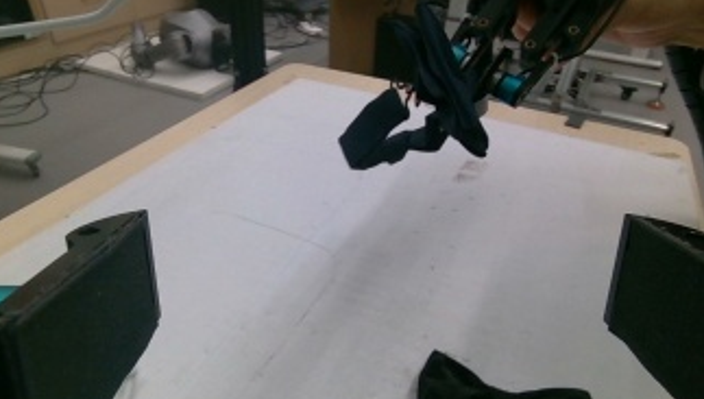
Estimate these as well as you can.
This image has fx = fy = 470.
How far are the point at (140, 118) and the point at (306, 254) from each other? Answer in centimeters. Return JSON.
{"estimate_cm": 188.5}
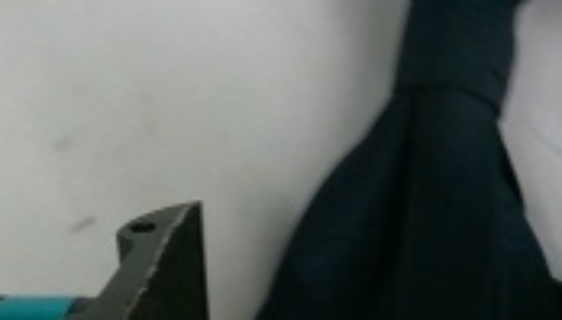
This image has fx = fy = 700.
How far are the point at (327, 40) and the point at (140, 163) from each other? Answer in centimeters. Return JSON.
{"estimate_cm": 3.9}
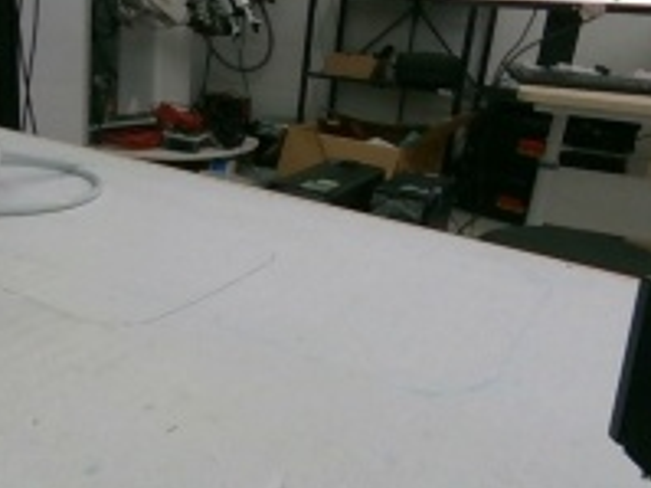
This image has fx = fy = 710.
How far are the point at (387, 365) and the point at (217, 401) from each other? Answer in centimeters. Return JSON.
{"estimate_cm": 7.6}
